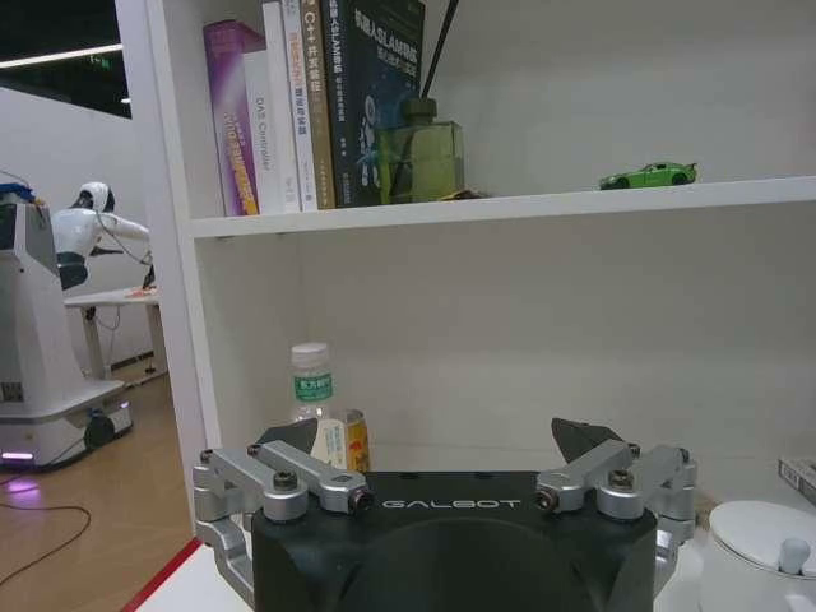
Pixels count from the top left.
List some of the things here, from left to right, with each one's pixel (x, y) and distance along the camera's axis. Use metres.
1. white humanoid robot: [51, 415]; 2.395 m
2. white table: [87, 305]; 3.194 m
3. white table: [191, 580]; 0.487 m
4. purple book: [225, 41]; 0.526 m
5. white book: [267, 177]; 0.542 m
6. white book: [282, 116]; 0.520 m
7. white book: [301, 115]; 0.515 m
8. clear plastic bottle: [313, 379]; 0.538 m
9. brown book: [314, 61]; 0.501 m
10. dark blue book: [374, 47]; 0.549 m
11. green glass diffuser bottle: [422, 160]; 0.554 m
12. green toy car: [664, 174]; 0.450 m
13. white lidded mug: [760, 556]; 0.333 m

